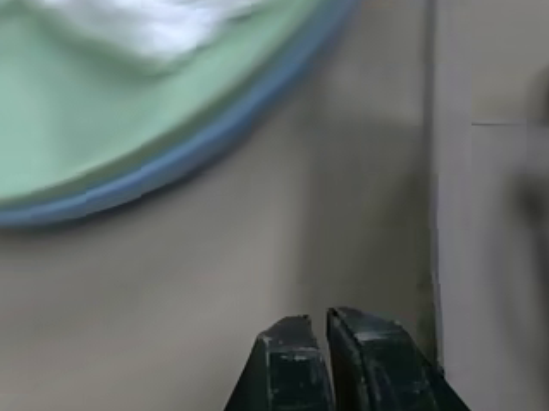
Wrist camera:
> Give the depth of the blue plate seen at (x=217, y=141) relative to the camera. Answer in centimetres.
Roughly 17.6 cm
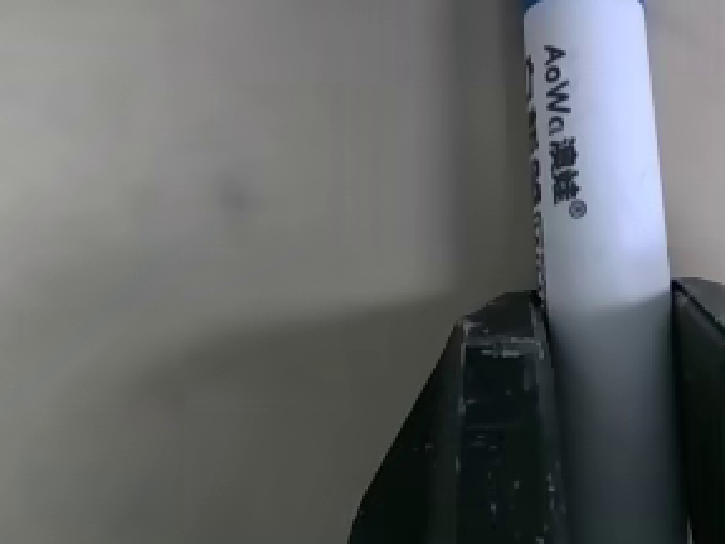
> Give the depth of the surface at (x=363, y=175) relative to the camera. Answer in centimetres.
Roughly 12.1 cm
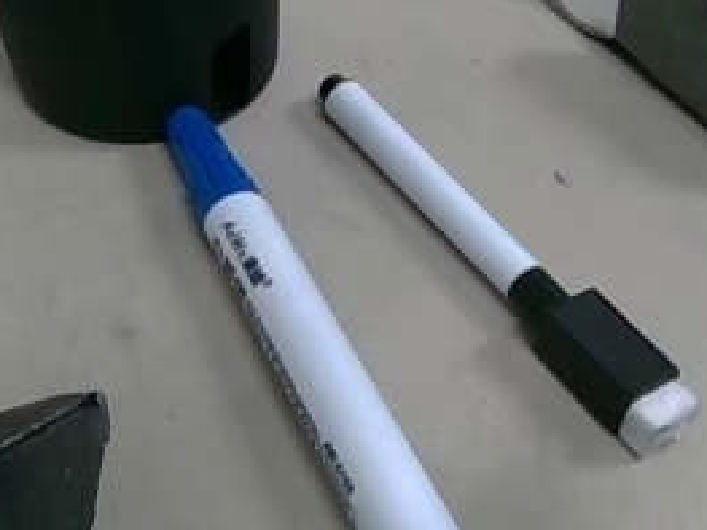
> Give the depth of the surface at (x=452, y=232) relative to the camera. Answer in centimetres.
Roughly 19.1 cm
